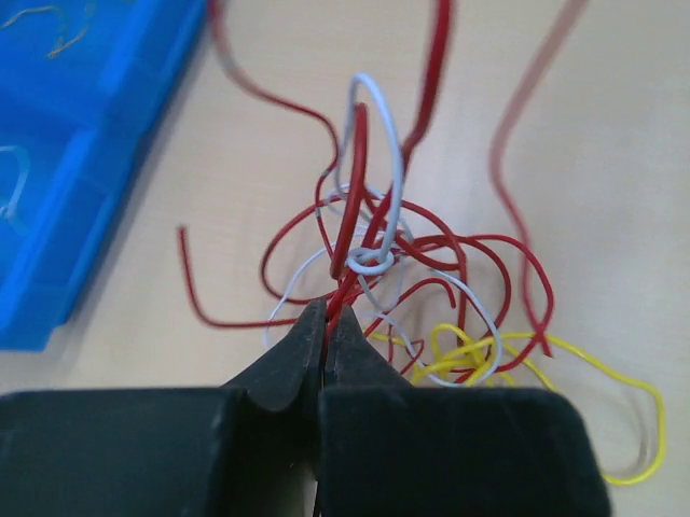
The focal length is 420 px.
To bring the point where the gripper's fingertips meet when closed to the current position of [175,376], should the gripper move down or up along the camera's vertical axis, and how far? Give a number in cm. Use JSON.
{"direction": "down", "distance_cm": 5.4}

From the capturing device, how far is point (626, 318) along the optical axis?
0.212 m

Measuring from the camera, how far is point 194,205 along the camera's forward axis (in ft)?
0.948

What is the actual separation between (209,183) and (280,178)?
53mm

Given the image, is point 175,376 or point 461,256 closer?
point 461,256

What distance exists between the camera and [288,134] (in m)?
0.283

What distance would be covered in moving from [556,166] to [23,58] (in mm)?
297

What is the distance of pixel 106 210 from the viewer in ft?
0.902

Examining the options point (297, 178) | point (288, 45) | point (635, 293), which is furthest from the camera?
point (288, 45)

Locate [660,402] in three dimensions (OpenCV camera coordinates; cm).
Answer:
(14.9, 6.6, 19.9)

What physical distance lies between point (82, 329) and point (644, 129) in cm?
37.2

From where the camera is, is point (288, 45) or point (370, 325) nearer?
point (370, 325)

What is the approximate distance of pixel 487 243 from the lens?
237 millimetres

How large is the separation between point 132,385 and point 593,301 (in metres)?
0.279

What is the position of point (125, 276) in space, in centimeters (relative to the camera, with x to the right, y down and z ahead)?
(-15.4, 0.8, 29.0)

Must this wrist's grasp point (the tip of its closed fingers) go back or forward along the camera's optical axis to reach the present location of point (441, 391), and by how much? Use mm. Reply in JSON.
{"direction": "back", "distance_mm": 115}

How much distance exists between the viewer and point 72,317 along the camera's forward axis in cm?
29.4

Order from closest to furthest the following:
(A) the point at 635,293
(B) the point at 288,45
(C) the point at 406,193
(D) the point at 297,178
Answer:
(A) the point at 635,293 < (C) the point at 406,193 < (D) the point at 297,178 < (B) the point at 288,45

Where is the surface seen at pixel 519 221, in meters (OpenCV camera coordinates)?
(0.094, -0.024, 0.232)

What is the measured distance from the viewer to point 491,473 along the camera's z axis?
0.099 ft

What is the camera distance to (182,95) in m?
0.312

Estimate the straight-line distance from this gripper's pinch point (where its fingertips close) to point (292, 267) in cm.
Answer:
11.7

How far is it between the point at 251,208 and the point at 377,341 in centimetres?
12.1

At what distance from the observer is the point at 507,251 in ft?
0.764

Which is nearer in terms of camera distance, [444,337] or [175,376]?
[444,337]

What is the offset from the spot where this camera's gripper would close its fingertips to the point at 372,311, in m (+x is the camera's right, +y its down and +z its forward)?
(0.020, 0.010, 0.090)

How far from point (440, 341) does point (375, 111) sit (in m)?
0.150
